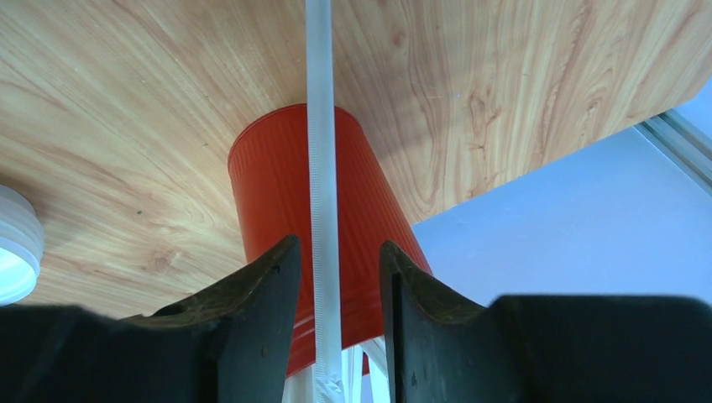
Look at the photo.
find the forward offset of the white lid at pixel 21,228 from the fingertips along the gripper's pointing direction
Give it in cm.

About 3.5 cm

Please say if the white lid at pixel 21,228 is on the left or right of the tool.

Left

